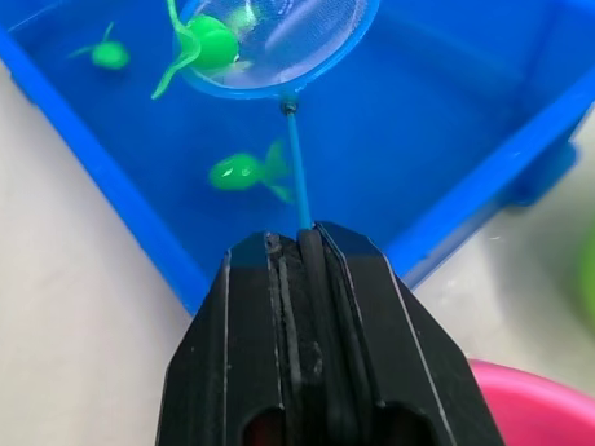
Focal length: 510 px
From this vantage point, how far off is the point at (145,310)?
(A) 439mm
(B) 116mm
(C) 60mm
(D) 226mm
D
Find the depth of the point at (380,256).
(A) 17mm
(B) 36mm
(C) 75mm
C
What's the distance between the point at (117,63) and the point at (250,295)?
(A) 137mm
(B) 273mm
B
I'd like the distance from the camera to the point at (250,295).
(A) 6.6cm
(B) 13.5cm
A
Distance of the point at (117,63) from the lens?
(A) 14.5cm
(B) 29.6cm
B
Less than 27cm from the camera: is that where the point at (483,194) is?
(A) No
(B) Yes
B
